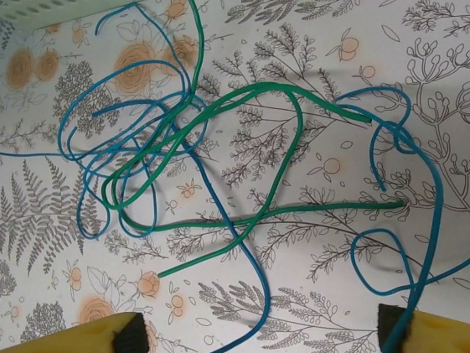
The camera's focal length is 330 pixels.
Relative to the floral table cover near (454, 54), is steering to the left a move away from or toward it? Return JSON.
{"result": "away from"}

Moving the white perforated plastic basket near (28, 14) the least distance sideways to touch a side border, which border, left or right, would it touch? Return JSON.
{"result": "left"}

